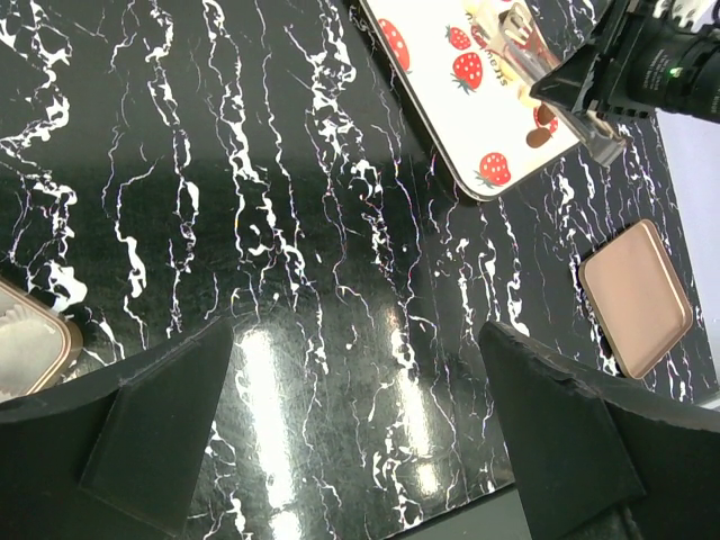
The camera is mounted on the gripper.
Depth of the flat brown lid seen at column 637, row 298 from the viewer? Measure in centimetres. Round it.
65

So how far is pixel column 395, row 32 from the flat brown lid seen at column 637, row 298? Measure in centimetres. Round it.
51

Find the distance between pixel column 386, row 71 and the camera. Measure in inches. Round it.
20

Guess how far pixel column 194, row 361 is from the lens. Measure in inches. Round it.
5

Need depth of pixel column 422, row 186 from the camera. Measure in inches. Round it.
20

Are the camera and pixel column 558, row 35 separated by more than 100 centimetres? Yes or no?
no

